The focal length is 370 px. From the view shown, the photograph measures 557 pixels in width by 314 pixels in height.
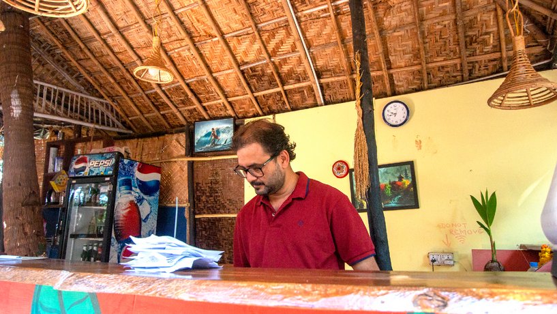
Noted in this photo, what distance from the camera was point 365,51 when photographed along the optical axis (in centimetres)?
328

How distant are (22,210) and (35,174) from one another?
0.42 meters

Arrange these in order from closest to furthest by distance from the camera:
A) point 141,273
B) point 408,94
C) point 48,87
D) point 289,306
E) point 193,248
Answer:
point 289,306 → point 141,273 → point 193,248 → point 408,94 → point 48,87

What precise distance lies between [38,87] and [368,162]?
538cm

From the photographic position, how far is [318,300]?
63 cm

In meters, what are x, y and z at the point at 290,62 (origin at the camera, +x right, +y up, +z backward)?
(0.16, 1.20, -4.66)

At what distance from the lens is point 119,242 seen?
5.24 metres

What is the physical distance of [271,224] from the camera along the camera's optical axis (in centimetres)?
190

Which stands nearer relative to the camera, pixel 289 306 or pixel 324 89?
pixel 289 306

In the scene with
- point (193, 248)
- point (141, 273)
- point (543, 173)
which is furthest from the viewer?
point (543, 173)

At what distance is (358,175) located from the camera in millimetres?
3033

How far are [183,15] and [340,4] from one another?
6.39ft

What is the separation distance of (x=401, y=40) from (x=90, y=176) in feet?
15.1

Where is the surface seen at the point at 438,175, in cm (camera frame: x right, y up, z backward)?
(176, -21, -404)

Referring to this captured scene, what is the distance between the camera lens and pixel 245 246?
6.79ft

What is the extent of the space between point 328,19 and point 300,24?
0.32 meters

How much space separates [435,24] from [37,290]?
4125 millimetres

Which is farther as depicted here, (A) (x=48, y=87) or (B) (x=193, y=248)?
(A) (x=48, y=87)

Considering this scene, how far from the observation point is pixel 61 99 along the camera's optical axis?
6098 millimetres

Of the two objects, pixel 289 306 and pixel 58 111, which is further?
pixel 58 111

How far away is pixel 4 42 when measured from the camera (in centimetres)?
421

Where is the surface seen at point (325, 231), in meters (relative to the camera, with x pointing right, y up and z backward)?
(0.23, -0.37, -1.80)

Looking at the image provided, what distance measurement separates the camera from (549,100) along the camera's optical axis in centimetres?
276
